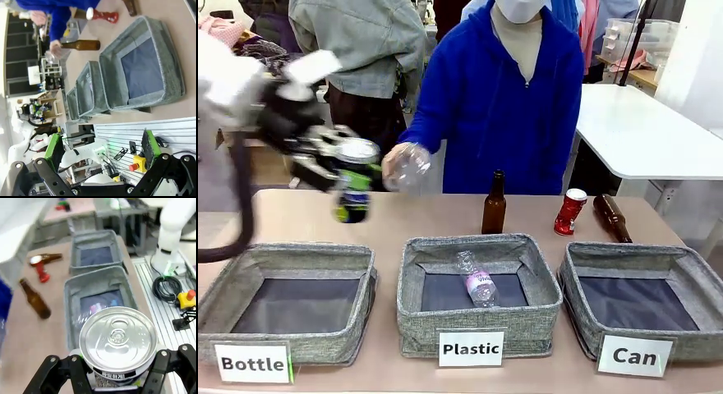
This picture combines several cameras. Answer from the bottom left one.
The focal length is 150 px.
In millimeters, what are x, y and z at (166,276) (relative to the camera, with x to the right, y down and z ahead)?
(372, -109, 740)

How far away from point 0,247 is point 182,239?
1.339 m

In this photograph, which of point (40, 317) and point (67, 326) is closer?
point (67, 326)

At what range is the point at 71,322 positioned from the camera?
0.459 m

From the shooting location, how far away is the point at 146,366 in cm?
9.1

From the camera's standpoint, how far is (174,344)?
54.9 centimetres

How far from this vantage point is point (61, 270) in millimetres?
706

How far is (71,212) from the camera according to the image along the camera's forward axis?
144.5 cm

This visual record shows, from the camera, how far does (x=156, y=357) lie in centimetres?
9.5

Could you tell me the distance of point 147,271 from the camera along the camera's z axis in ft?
2.685

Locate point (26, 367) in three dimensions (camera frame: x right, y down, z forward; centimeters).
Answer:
(-25.4, 24.6, 43.2)

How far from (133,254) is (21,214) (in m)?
1.772

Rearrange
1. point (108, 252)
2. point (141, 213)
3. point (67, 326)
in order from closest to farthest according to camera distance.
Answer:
point (67, 326) < point (108, 252) < point (141, 213)

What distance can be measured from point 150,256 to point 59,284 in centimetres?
58.7

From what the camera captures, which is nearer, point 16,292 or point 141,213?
point 16,292

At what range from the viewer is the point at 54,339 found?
1.613 ft

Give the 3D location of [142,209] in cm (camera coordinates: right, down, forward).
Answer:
(47.5, -97.1, 140.2)

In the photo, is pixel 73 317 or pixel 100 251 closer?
pixel 73 317

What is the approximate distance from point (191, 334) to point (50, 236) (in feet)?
9.464

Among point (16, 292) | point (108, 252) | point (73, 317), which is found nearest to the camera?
point (73, 317)

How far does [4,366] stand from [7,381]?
6.0 centimetres

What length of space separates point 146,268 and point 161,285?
16.1cm

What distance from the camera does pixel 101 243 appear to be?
771 mm
